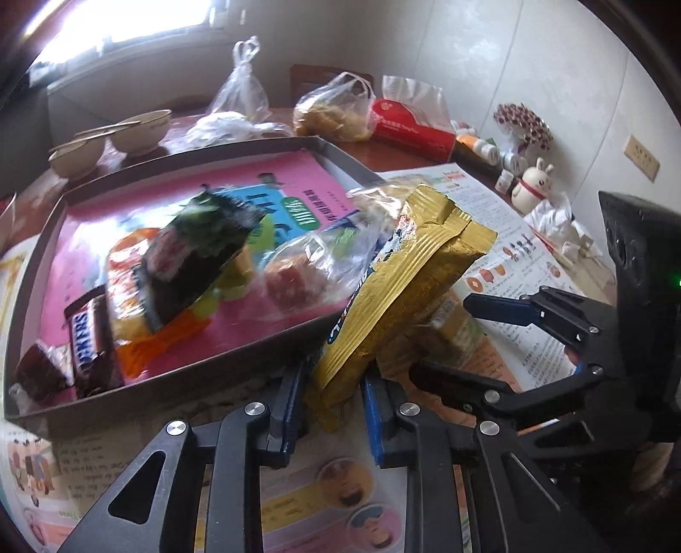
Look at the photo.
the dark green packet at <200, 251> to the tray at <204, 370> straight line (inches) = 1.9
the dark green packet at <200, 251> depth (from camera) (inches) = 4.0
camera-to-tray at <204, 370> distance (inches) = 3.6
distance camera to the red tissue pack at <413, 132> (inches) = 16.2
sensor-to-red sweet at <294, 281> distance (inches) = 4.8
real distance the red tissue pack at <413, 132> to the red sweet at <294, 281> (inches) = 17.5
